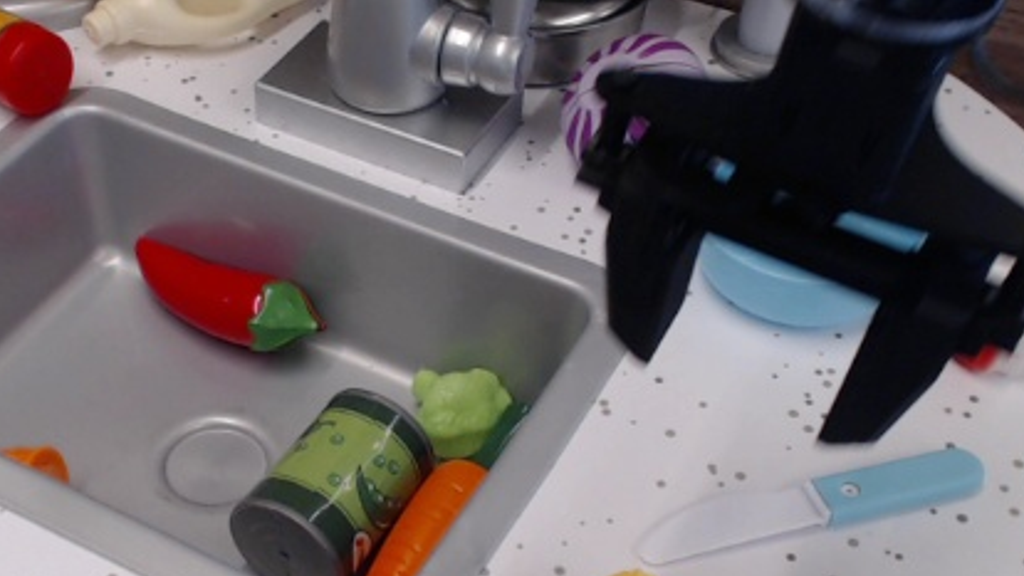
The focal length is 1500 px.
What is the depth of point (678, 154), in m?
0.327
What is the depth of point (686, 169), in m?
0.334
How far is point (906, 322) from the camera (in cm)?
31.1
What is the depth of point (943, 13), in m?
0.270
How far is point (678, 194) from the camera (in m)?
0.329
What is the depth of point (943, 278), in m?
0.310
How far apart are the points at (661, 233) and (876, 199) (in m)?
0.048
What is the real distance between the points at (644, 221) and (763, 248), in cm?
2.7
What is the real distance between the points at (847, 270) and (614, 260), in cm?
5.1
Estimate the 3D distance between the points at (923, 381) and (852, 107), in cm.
6.6
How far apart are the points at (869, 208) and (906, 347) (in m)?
0.033
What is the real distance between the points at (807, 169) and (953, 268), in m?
0.037
